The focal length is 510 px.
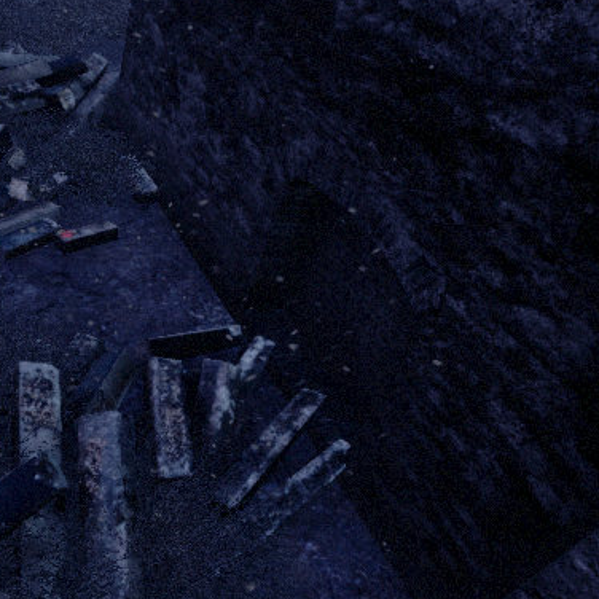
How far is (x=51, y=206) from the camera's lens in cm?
433

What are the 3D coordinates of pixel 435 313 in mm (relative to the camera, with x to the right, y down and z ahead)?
(667, 65, 2540)

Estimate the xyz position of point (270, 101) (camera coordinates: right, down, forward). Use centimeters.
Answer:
(-21, -135, 345)

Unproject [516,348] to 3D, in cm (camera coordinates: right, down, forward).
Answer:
(93, 21, 222)

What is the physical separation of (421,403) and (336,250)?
1396mm

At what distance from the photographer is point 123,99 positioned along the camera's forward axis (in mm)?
5712

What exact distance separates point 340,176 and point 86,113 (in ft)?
12.4

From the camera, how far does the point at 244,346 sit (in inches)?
154

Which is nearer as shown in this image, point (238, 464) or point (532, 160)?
point (532, 160)

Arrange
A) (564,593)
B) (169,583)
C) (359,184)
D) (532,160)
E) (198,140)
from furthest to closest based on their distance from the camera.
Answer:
(198,140), (359,184), (169,583), (532,160), (564,593)

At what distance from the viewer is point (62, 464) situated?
2323mm

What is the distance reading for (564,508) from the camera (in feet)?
6.99

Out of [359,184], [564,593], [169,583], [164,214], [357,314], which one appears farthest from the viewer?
[164,214]

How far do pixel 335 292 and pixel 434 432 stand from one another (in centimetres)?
139

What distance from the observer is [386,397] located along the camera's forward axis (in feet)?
9.44

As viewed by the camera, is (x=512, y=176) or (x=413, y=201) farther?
(x=413, y=201)

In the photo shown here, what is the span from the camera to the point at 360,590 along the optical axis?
2.82 metres

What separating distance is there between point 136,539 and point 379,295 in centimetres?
201

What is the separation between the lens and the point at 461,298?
241 cm

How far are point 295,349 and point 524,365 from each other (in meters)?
2.01

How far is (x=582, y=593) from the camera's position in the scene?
1.28 m

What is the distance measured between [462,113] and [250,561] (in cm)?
234

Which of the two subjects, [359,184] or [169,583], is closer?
[169,583]
